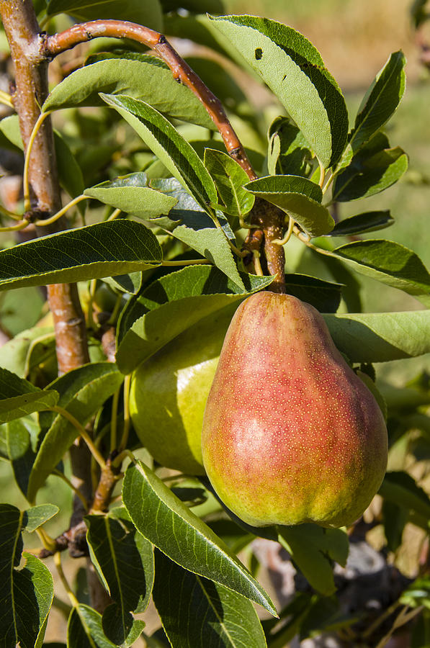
Q: distance between the thin green stem seen at <27, 158> and the pear seen at <290, 421>?
A: 16.6cm
B: 31.4cm
Answer:
A
For the log: distance between the green leaf seen at <130, 84> and the brown twig seen at <166, 56>?
A: 4.2cm
B: 2.3cm
Answer:
B
Do you think the pear seen at <290, 421> or the point at <70, 297> is closer to the camera?
A: the point at <70, 297>
B: the pear seen at <290, 421>
Answer:
B
Looking at this photo, what's the depth of the thin green stem seen at <27, 158>?
A: 42.1cm
B: 72.2cm
Answer:
A
